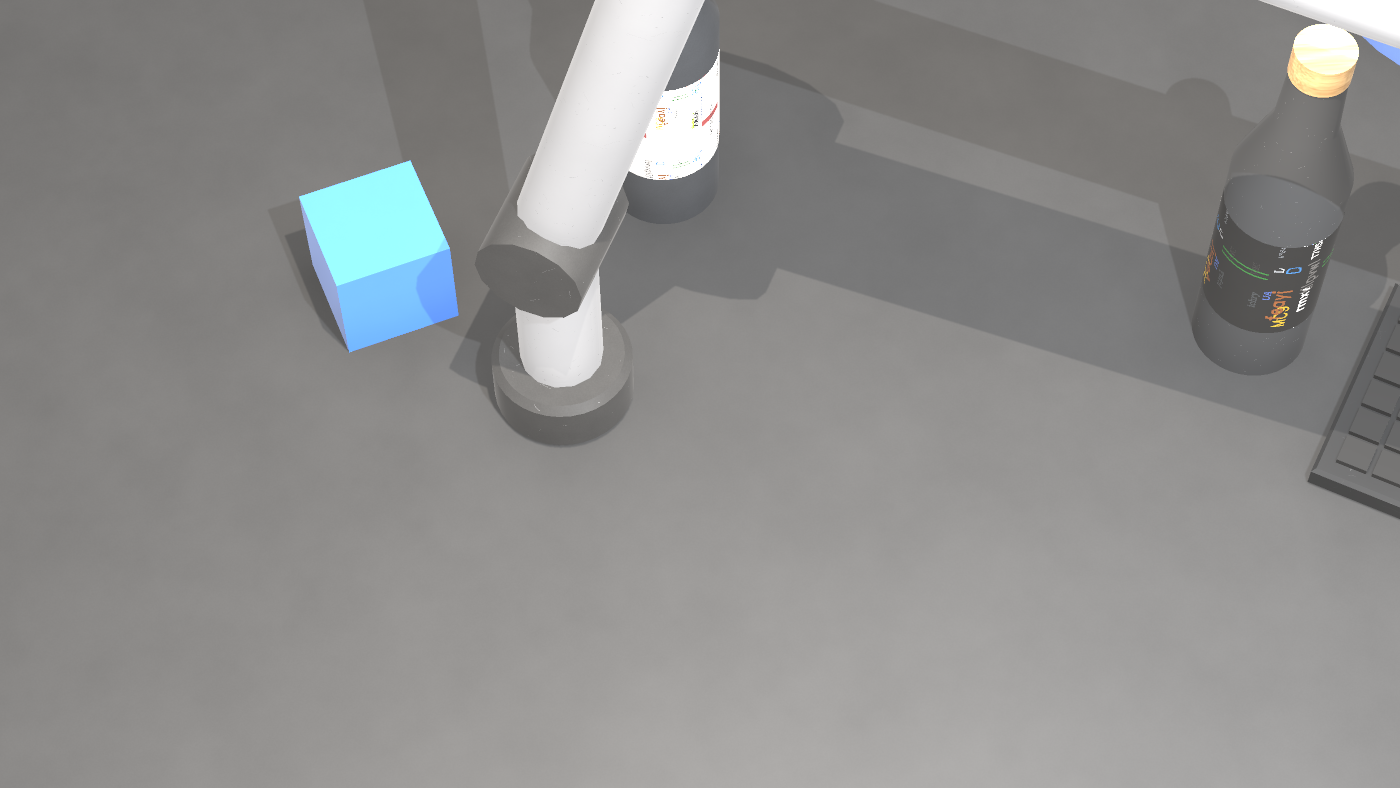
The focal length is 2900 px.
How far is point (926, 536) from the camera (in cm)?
146.9
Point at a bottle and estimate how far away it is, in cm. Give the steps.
Pixel: (1280, 214)
Endpoints: (1226, 182), (1342, 216)
Apparent size = √((1342 - 1226)² + (216 - 182)²) = 121 px
Physical size ≈ 5.8 cm
Distance = focal length × physical size / apparent size = 2900 × 5.8 / 121 = 139.0 cm
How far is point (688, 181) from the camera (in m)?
1.547
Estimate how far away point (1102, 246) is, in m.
1.565
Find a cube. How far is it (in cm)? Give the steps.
Pixel: (380, 255)
Endpoints: (355, 178), (406, 332)
Apparent size = √((406 - 355)² + (332 - 178)²) = 162 px
Physical size ≈ 8.5 cm
Distance = focal length × physical size / apparent size = 2900 × 8.5 / 162 = 152.2 cm
